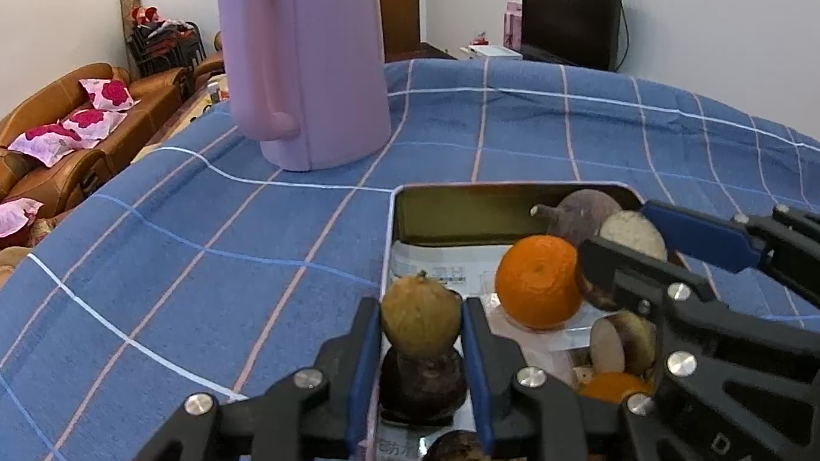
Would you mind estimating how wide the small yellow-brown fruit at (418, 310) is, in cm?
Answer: Approximately 2.7 centimetres.
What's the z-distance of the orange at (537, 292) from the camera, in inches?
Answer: I'd say 6.3 inches.
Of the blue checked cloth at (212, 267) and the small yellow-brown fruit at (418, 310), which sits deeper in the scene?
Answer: It's the blue checked cloth.
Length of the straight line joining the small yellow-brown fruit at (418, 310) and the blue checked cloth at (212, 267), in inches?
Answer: I get 6.9 inches.
